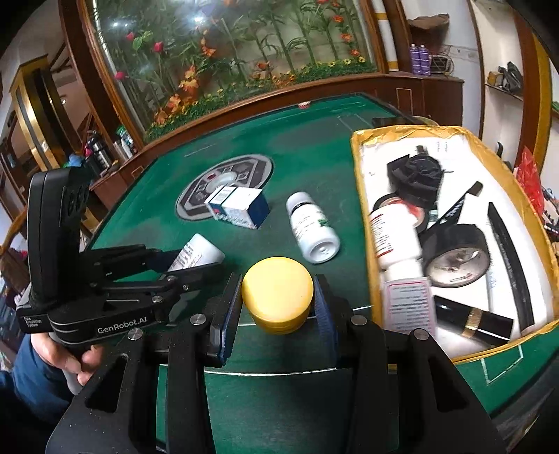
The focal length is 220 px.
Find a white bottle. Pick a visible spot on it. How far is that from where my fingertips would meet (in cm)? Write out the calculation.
Where the fingertips would meet: at (278, 287), depth ≈ 12.9 cm
White bottle: at (317, 240), depth ≈ 17.7 cm
Forward = object depth - fingertip depth = 17.7 - 12.9 = 4.8 cm
Right of the fingertips ≈ 3.3 cm
Down from the fingertips ≈ -2.6 cm
Total distance = √(forward² + right² + down²) = √(4.8² + 3.3² + (-2.6)²) = 6.4 cm
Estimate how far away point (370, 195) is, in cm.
23.5
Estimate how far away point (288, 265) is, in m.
0.120
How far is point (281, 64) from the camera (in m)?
1.083
